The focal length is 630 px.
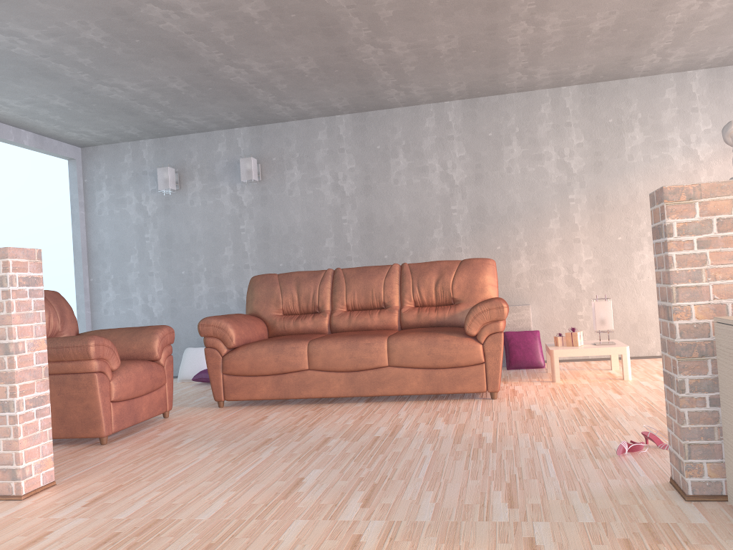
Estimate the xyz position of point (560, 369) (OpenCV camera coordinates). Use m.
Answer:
(1.62, 0.78, 5.28)

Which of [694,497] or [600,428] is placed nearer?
[694,497]

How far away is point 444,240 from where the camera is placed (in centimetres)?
593

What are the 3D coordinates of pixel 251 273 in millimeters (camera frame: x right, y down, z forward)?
(-1144, -11, 6319)

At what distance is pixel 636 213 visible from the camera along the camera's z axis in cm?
559

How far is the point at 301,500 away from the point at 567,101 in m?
4.59

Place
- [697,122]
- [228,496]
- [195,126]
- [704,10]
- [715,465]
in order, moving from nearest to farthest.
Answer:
1. [715,465]
2. [228,496]
3. [704,10]
4. [697,122]
5. [195,126]

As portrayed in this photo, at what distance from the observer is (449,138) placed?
5929 mm

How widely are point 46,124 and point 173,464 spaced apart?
4075 millimetres

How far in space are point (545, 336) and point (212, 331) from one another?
2.98 metres

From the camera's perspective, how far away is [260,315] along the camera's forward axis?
17.0 feet

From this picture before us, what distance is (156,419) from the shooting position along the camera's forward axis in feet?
14.0

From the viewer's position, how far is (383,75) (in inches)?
200

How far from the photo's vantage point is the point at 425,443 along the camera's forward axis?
123 inches

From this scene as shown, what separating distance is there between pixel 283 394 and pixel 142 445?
1121 mm

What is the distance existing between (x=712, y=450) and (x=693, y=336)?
1.24ft

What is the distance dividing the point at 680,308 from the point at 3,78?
4.67 m

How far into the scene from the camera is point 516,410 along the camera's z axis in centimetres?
375

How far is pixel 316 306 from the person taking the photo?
5099 mm

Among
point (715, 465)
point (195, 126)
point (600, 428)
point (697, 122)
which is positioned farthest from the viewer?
point (195, 126)

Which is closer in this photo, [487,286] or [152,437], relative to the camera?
[152,437]

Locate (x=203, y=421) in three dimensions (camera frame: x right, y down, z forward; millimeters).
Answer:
(-1046, 940, 4076)

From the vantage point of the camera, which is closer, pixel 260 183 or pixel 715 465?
pixel 715 465
